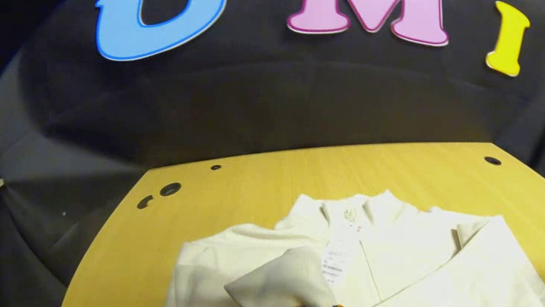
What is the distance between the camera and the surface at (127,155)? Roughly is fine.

0.60 metres or so.

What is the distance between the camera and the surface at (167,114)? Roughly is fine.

0.53 metres or so.

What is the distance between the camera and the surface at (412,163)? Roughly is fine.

0.48 metres or so.

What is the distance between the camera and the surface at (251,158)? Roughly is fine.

0.63 metres or so.

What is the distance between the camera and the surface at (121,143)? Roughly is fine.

0.57 metres or so.

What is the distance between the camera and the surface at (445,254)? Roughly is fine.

0.23 metres or so.

